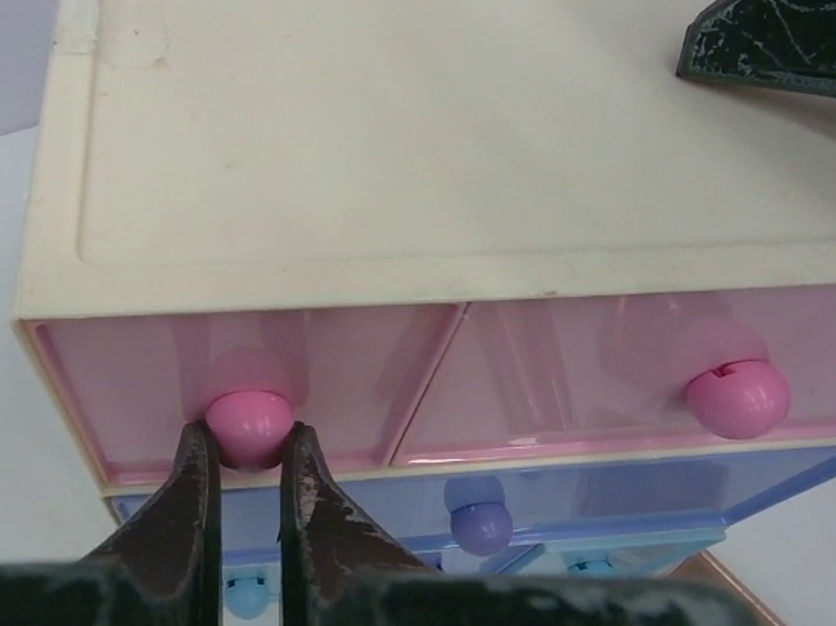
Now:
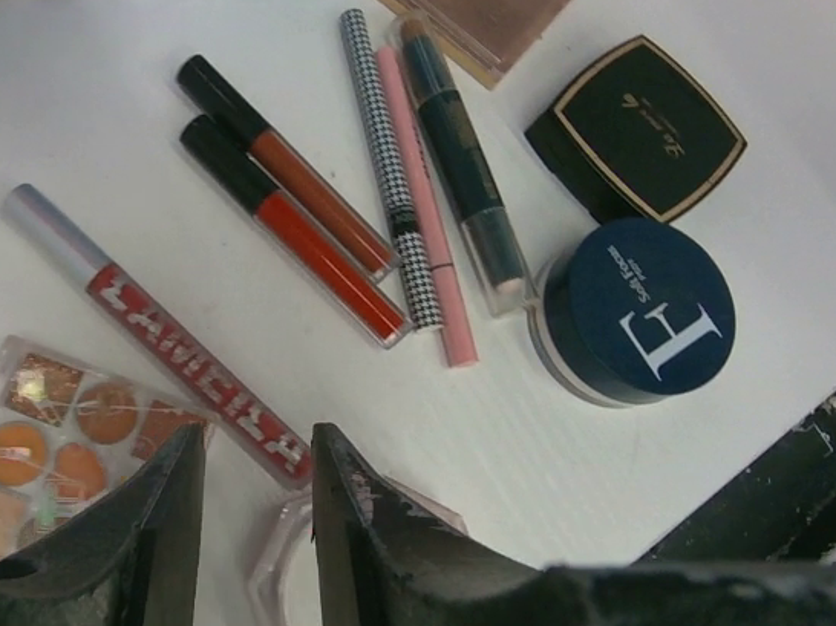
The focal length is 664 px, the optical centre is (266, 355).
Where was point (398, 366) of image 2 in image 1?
out of view
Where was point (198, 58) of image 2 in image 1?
out of view
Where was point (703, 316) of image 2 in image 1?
out of view
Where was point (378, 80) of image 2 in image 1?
out of view
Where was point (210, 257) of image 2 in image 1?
out of view
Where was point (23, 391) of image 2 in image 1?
out of view
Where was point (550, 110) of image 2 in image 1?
out of view
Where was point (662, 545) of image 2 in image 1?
out of view
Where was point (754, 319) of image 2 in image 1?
out of view
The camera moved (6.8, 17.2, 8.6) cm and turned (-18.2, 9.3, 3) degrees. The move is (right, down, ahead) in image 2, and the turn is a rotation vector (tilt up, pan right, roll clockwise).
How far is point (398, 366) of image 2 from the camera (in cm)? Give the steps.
Match in image 1: out of view, so can't triangulate
Estimated depth ≈ 22.9 cm
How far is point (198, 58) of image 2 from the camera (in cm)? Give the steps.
Match in image 1: out of view, so can't triangulate
Estimated depth ≈ 23.3 cm
